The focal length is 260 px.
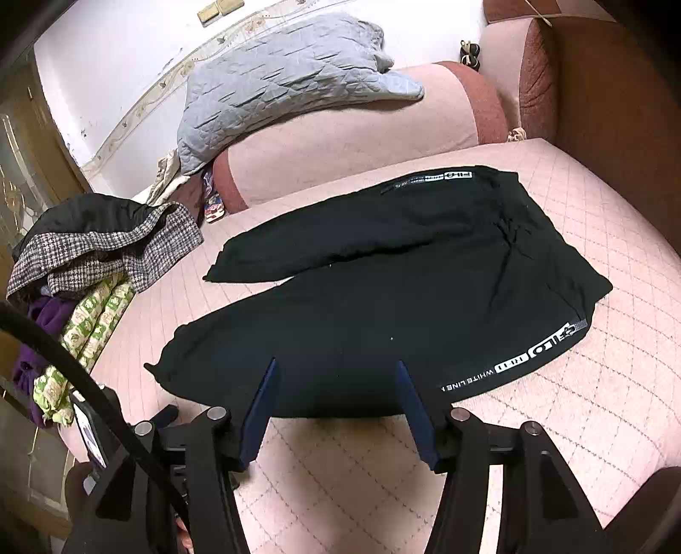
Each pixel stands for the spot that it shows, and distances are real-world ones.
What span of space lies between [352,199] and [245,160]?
372mm

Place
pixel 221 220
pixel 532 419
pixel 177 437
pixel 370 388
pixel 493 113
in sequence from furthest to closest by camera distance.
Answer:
pixel 221 220
pixel 493 113
pixel 370 388
pixel 532 419
pixel 177 437

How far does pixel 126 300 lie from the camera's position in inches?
21.10

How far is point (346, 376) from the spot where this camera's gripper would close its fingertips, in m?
0.098

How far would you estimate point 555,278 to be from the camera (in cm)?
18.1

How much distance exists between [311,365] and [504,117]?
0.688 m

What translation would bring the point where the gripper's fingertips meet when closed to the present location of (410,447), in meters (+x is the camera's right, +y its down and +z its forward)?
(0.053, 0.076, 0.033)

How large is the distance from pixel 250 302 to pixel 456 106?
589 mm

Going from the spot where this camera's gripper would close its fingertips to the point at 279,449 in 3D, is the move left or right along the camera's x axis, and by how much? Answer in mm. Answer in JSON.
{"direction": "left", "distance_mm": 50}

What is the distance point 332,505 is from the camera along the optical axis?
0.481 ft

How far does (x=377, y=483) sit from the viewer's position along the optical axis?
151mm

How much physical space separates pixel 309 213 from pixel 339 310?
0.226 m

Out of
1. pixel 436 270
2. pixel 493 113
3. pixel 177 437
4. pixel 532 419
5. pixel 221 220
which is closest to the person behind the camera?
pixel 177 437

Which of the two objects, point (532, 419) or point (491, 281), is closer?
point (532, 419)

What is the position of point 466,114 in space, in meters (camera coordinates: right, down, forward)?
(0.295, -0.409, 0.439)

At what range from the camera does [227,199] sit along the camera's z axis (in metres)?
0.665

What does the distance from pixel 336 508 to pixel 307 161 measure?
2.109 feet

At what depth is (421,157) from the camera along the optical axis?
528 millimetres

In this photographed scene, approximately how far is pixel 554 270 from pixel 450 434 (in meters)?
0.218

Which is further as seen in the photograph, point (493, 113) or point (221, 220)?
point (221, 220)

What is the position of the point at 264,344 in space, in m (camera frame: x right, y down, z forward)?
(-0.080, 0.055, 0.279)

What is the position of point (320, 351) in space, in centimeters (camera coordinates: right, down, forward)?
(-1.5, 5.5, 24.8)

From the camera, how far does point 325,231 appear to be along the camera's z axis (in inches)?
14.80

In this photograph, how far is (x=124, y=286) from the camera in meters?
0.540

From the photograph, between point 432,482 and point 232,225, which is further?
point 232,225

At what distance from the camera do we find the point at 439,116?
0.455m

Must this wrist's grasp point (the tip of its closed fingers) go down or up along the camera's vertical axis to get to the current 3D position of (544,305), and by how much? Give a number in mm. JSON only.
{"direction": "up", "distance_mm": 26}
